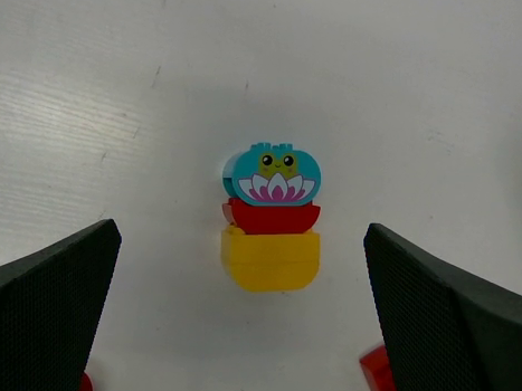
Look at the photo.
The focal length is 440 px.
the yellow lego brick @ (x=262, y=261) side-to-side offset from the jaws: right by 0.9 centimetres
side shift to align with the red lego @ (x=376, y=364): right by 9.8 centimetres
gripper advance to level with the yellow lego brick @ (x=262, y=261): 6.0 centimetres
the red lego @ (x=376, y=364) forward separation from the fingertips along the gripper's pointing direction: 2.3 centimetres
